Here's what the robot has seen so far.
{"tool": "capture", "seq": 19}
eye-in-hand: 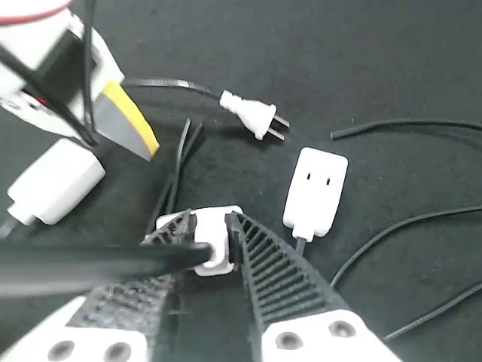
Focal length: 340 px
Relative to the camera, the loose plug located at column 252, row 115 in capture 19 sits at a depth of 23.5 cm.
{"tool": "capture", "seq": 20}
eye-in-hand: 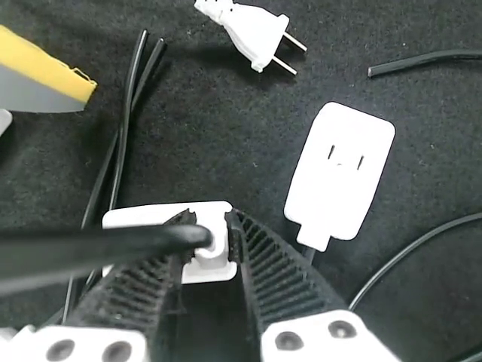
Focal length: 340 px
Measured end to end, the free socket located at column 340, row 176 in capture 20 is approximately 5.6 cm.
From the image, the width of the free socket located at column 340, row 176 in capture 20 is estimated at 3.1 cm.
